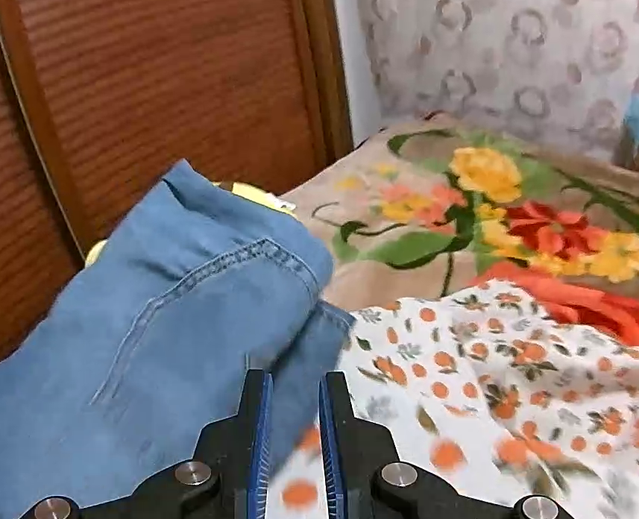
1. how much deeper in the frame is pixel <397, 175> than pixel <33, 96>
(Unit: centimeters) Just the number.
48.7
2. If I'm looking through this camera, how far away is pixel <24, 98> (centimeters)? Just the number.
55.5
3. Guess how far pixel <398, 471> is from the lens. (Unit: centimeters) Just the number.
7.6
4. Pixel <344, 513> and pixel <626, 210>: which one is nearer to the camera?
pixel <344, 513>
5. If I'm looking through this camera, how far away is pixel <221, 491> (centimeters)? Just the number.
7.2
